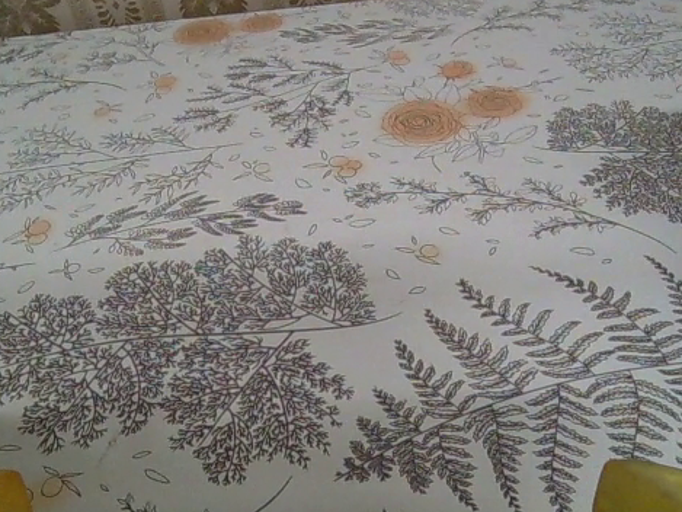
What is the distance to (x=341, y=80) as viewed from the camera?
332mm

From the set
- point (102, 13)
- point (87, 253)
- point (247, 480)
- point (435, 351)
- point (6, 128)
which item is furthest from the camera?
point (102, 13)

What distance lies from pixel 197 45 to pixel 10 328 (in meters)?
0.236

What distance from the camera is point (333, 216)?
24.9 cm

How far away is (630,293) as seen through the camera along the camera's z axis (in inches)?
8.38

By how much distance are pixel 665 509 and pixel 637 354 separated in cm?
12.8

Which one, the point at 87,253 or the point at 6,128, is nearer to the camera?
the point at 87,253

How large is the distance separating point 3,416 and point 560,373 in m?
0.190

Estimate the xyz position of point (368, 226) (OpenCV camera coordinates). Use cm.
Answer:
(1.1, -1.2, 24.5)

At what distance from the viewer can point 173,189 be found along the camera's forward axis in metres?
0.269

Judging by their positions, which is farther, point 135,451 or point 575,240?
point 575,240

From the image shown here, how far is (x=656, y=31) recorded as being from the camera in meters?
0.351

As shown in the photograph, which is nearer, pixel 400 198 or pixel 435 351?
pixel 435 351

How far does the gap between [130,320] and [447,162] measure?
0.159 m

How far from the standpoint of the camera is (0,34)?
0.418 meters

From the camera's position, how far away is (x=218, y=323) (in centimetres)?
21.0

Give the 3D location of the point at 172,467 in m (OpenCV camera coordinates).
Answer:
(-0.053, 0.066, 0.170)

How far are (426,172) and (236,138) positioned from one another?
10.1 centimetres

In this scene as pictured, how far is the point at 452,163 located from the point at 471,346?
0.105m

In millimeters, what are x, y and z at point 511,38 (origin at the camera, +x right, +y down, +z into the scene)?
(102, -130, 355)

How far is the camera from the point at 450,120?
0.297 m

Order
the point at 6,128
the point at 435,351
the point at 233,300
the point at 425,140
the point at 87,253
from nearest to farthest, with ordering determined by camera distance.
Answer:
the point at 435,351 < the point at 233,300 < the point at 87,253 < the point at 425,140 < the point at 6,128

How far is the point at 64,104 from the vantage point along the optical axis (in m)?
0.332
